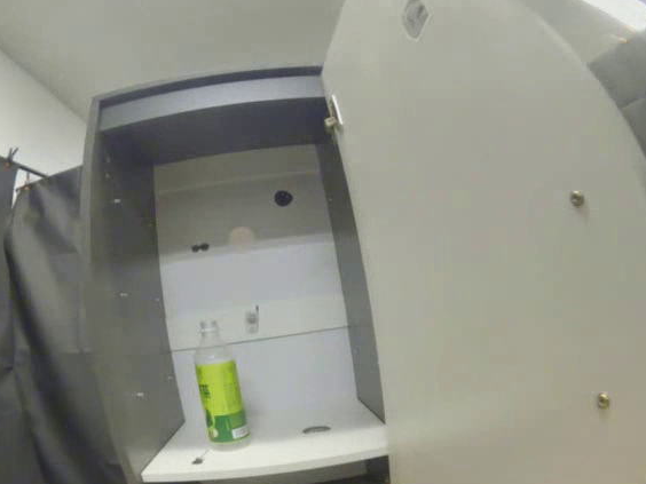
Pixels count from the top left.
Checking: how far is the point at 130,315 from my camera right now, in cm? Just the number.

51.6

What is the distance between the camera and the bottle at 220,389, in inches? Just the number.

19.1

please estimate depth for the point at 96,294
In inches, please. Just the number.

16.2

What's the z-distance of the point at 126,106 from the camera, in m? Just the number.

0.508

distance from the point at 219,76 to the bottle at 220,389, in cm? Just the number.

56.9

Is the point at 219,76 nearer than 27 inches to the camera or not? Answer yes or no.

yes

